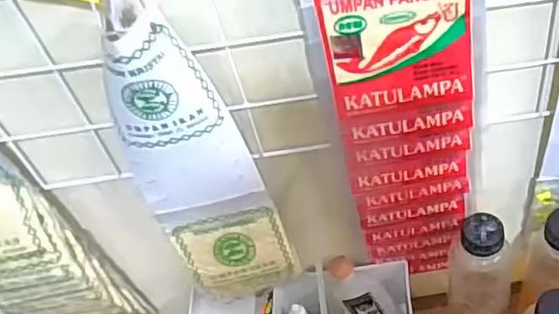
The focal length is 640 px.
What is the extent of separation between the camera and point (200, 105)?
46.4cm

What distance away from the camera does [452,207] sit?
1.855 ft

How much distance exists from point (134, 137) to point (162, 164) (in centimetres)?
3.8

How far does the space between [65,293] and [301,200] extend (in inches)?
8.53

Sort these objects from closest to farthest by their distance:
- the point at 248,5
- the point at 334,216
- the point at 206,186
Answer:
the point at 248,5 < the point at 206,186 < the point at 334,216

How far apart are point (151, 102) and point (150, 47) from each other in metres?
0.04

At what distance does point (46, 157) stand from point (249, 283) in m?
0.20

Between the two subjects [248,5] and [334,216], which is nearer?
[248,5]

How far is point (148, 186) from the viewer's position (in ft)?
1.72

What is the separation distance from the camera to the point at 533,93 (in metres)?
0.50

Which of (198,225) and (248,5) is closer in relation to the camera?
(248,5)

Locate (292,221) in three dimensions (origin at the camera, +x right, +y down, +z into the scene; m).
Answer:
(0.014, 0.061, 0.609)

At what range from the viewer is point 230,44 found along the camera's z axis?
0.46m

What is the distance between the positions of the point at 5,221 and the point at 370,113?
291 millimetres

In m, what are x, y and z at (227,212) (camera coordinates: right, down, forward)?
(-0.042, 0.048, 0.562)

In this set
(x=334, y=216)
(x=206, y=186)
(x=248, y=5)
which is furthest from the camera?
(x=334, y=216)

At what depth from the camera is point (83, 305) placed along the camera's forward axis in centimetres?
63.1

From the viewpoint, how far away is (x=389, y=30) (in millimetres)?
415

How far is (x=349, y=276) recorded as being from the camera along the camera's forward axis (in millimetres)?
648

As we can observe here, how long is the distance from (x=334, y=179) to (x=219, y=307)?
0.648 feet

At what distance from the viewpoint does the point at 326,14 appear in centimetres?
41.0

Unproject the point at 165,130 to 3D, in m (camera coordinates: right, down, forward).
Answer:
(-0.076, -0.017, 0.467)
